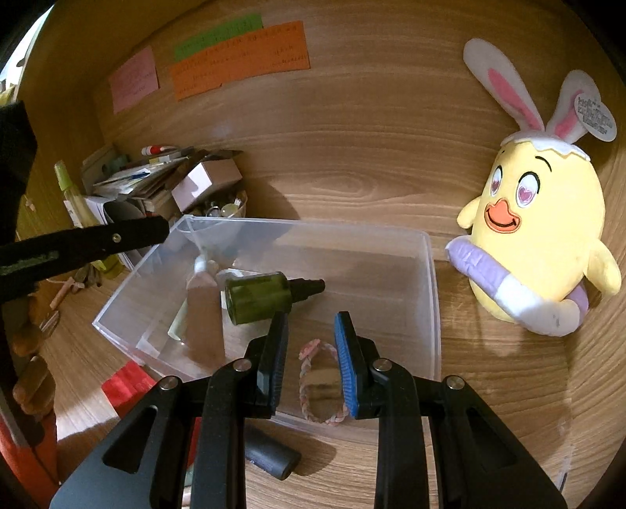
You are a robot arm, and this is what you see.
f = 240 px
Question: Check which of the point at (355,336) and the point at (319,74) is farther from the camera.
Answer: The point at (319,74).

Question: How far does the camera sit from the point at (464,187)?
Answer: Approx. 24.1 cm.

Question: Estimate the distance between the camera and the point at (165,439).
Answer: Approx. 4.3 cm.

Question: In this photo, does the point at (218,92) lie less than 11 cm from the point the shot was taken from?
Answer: No.

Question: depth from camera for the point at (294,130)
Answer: Approx. 26.5 cm.

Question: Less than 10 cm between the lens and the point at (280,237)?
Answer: No.

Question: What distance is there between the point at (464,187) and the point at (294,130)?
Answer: Approx. 22.0 cm.

